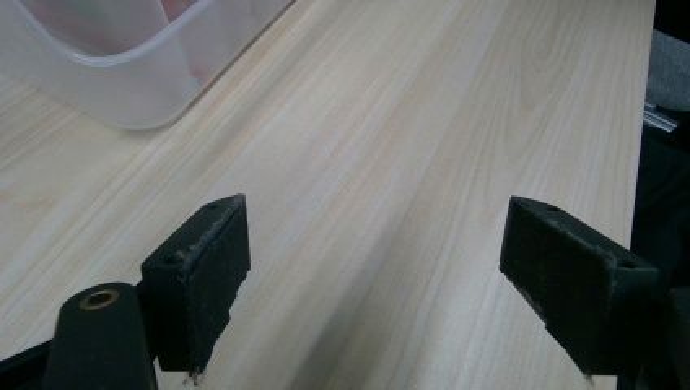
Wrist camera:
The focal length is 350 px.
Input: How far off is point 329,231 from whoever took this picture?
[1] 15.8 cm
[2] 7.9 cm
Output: [1]
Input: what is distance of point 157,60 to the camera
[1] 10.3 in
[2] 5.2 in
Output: [2]
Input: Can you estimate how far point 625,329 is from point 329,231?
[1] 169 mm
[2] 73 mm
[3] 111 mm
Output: [3]
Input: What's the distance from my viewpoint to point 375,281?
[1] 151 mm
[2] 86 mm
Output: [1]
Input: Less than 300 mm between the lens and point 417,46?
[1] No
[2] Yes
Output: [2]
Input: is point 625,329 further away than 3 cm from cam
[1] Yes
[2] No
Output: [1]
